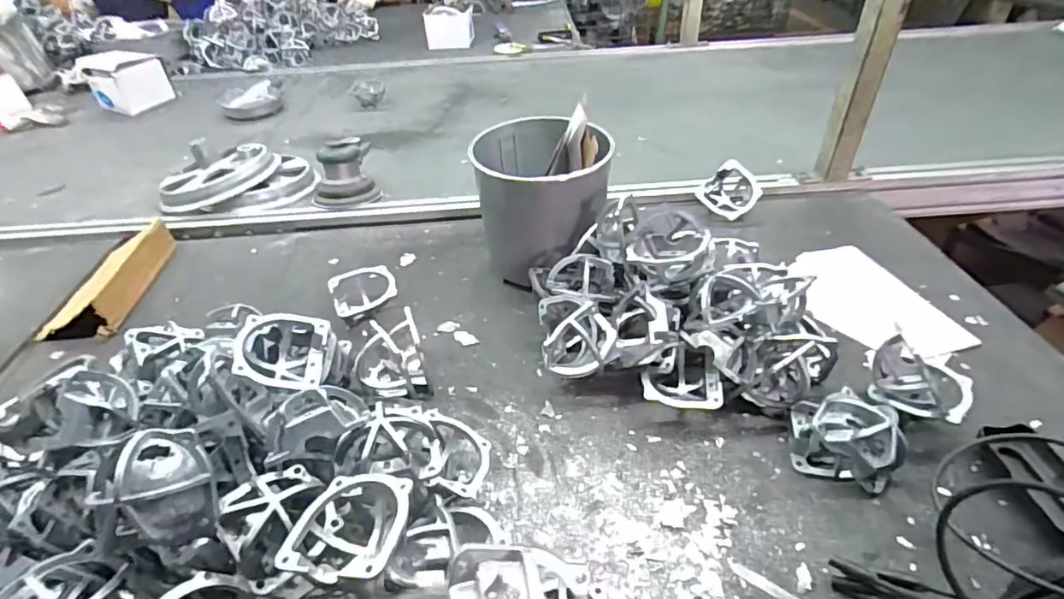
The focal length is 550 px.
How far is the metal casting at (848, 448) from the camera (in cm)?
51.3
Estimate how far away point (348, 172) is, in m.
0.902
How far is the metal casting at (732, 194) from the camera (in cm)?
86.6
